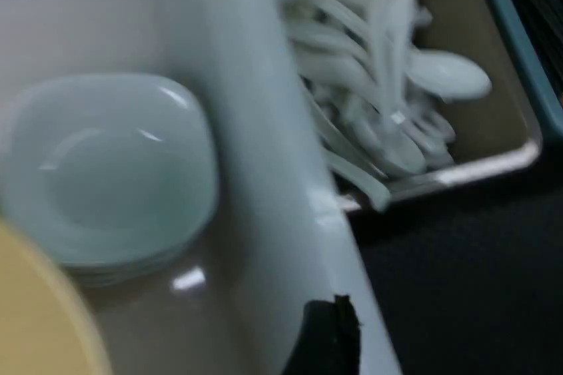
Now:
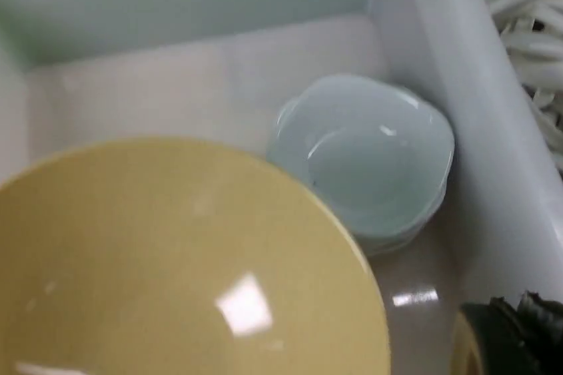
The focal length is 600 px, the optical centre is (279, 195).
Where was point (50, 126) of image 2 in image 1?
out of view
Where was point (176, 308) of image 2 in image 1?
out of view
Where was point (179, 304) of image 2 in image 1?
out of view
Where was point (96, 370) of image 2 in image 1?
out of view
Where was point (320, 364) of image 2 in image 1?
out of view
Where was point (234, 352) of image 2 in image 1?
out of view
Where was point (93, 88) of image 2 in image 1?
out of view
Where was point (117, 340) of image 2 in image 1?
out of view
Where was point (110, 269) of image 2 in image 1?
out of view
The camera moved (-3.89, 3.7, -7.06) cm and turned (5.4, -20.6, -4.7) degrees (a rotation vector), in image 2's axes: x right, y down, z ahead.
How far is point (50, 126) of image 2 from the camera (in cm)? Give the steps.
In image 1: out of view, so can't triangulate
Depth ≈ 55.3 cm
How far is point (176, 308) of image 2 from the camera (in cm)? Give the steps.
In image 1: out of view, so can't triangulate
Depth ≈ 35.1 cm
